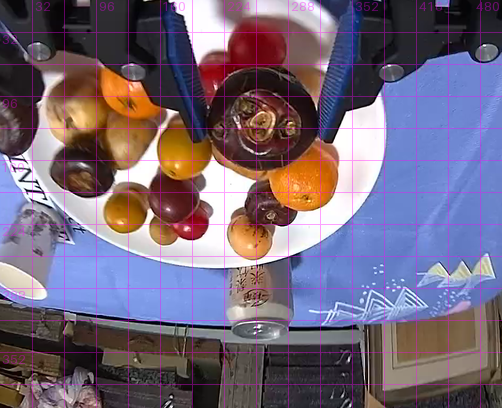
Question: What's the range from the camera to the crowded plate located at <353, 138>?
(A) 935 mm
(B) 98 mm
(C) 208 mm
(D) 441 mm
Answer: (C)

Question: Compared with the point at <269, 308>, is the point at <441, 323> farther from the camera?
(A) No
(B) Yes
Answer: (B)

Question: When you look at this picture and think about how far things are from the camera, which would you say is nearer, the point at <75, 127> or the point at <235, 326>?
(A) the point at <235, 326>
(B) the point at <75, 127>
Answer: (B)

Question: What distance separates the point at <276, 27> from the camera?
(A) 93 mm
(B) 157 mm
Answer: (B)

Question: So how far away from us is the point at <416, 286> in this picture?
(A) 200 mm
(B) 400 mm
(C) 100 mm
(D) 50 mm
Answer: (B)

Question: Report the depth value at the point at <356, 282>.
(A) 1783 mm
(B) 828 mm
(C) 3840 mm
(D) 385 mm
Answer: (D)

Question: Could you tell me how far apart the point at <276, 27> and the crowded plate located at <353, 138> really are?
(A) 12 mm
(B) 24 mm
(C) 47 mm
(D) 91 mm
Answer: (D)

